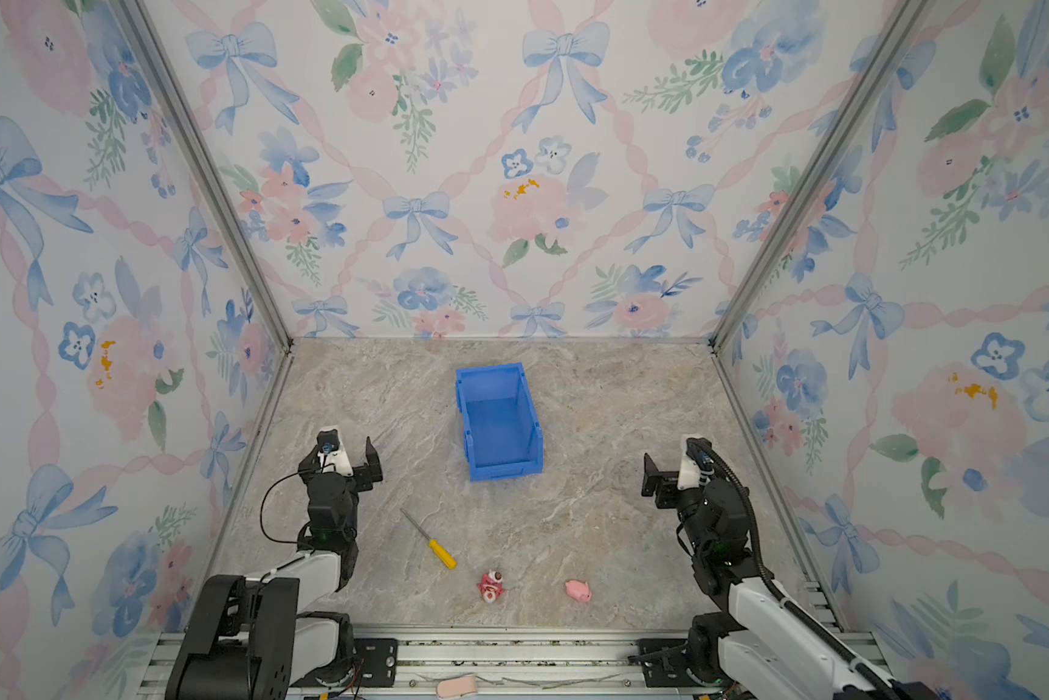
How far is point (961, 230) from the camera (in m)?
0.64
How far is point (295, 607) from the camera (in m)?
0.48
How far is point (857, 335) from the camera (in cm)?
81.4
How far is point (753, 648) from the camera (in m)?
0.61
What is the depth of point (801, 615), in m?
0.54
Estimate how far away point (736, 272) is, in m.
1.09
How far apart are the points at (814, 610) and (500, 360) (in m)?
0.81
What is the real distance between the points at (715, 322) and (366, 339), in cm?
94.5
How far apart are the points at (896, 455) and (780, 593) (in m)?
0.38
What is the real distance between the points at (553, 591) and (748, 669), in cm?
32.2
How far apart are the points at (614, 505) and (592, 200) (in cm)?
64.1
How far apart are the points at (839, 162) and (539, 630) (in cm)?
102.5
